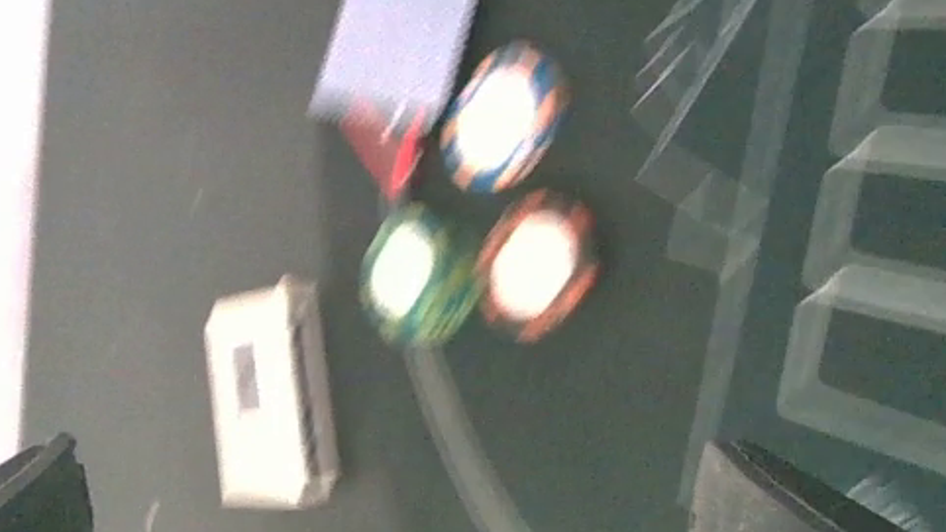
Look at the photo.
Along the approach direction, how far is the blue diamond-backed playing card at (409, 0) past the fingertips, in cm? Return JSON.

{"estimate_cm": 24.3}

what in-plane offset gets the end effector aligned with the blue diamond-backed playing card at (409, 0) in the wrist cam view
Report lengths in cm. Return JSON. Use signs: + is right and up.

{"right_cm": 0.9, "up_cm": 1.4}

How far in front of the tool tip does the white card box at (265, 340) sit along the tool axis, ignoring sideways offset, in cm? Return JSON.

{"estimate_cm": 22.3}

